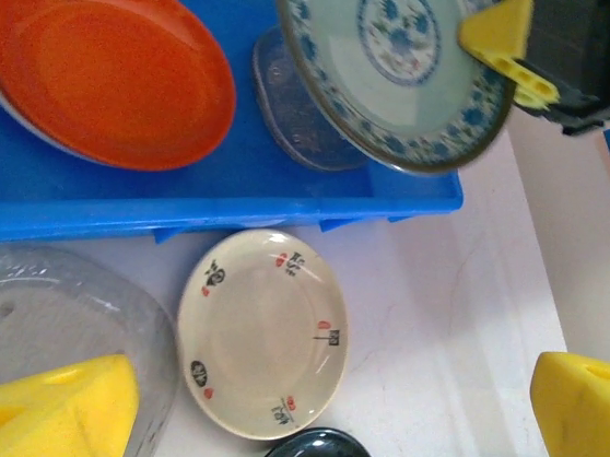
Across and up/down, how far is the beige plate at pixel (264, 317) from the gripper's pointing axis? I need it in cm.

5.2 cm left, 14.6 cm down.

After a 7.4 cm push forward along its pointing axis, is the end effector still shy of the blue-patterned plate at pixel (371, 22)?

Yes.

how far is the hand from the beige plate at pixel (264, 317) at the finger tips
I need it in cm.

About 25.3 cm.

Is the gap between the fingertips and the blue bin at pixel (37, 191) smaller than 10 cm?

No.

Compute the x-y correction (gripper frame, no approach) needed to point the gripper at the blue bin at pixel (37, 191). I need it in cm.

17.5 cm left, 2.5 cm down.

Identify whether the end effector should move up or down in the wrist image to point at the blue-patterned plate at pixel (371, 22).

Up.

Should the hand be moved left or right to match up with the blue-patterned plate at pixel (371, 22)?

Right.

